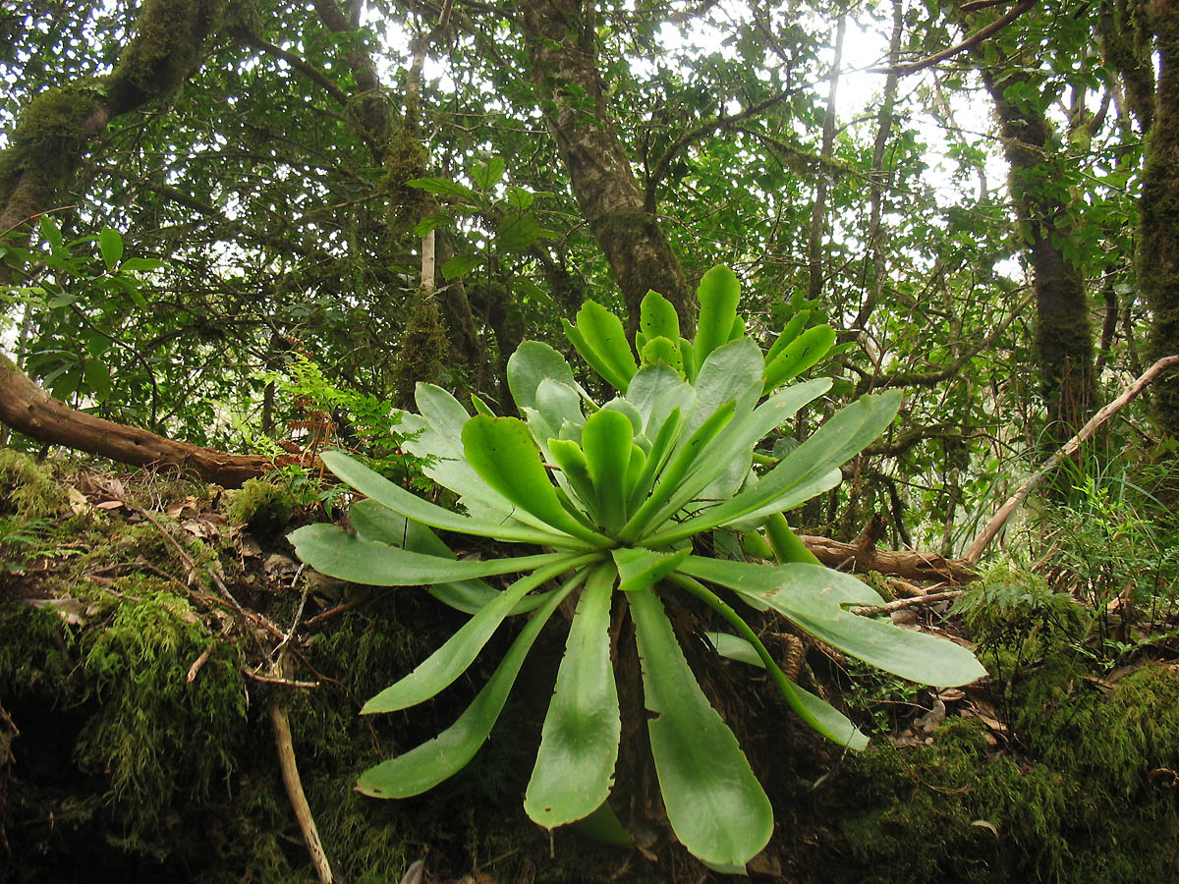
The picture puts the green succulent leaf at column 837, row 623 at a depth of 0.501 metres.
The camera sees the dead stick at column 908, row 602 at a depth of 0.677 metres.
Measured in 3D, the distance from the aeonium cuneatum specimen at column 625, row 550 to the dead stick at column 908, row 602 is 0.312 metres.
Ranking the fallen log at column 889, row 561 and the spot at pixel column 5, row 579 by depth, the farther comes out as the fallen log at column 889, row 561.
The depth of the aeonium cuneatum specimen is 0.523 metres.
